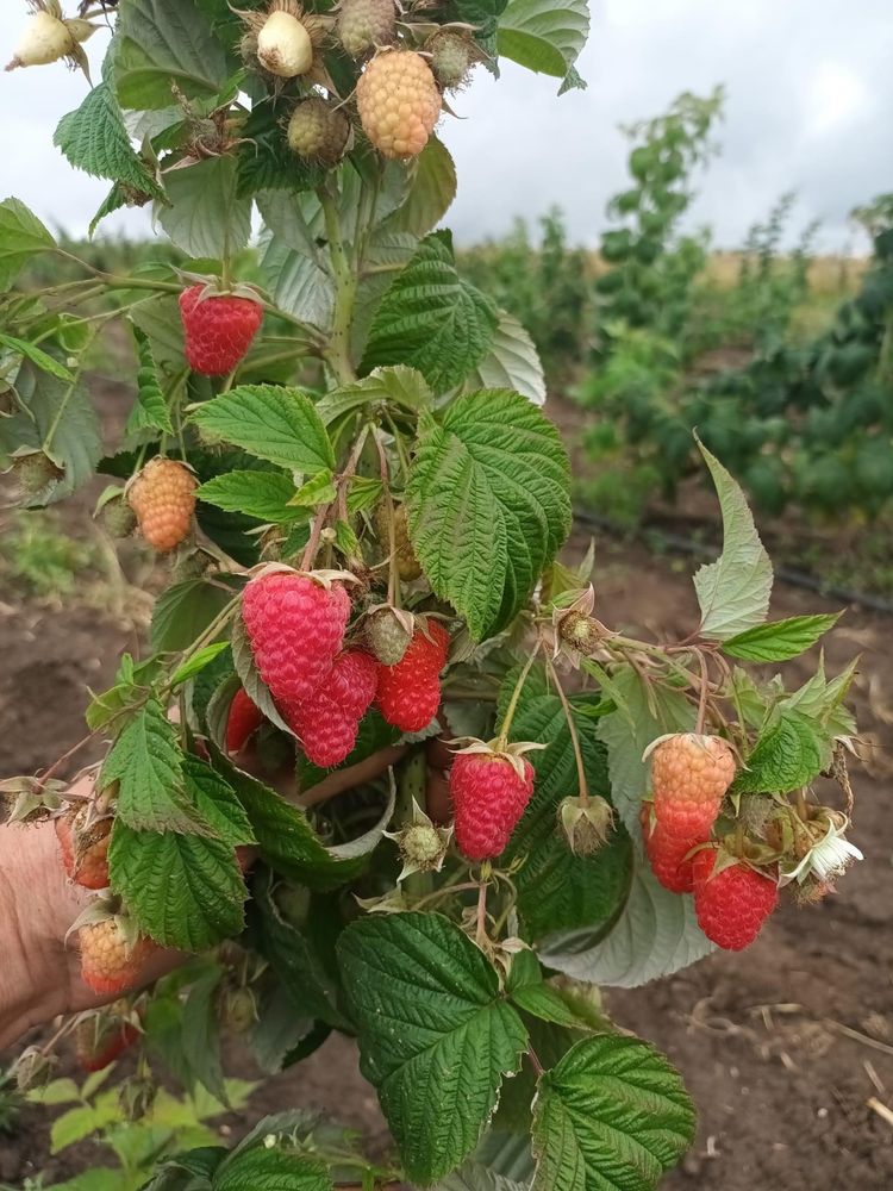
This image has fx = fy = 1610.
point x=738, y=531 camera distance: 383 mm.
the green leaf at x=429, y=1033 distance from viewpoint: 391 mm.
the raspberry cluster at x=692, y=845 distance from viewpoint: 370 mm.
depth of the orange raspberry at x=398, y=103: 352 mm.
